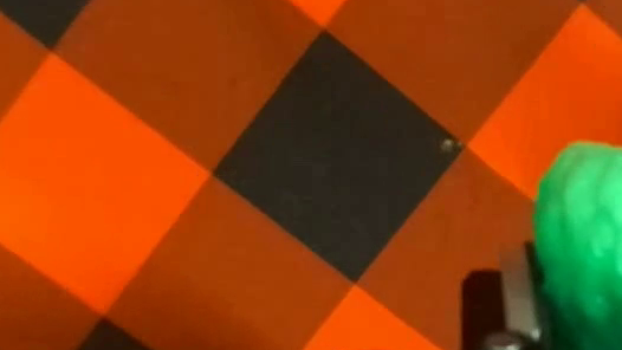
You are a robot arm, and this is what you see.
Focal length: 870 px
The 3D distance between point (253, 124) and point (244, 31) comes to 0.020 meters.
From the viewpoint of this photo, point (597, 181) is 0.140 meters away.
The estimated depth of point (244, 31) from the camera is 0.194 meters.
